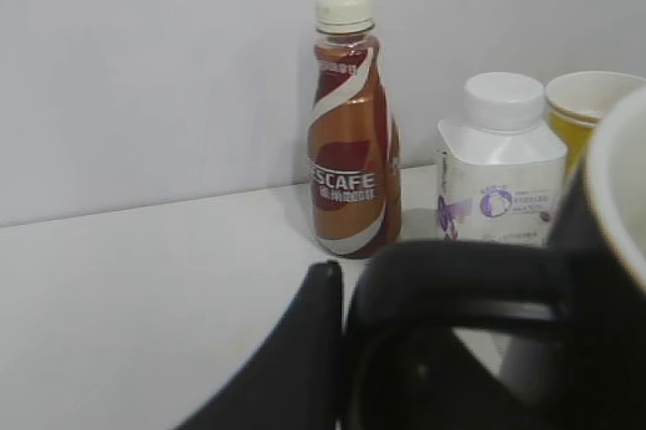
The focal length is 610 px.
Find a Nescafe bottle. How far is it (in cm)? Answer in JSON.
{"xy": [352, 142], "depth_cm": 34.2}
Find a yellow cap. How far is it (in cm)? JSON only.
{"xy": [343, 10], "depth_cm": 32.0}
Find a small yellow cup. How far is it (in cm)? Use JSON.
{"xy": [582, 97], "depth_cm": 39.6}
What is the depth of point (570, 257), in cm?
8.3
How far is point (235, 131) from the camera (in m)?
0.43
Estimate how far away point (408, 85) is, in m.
0.44
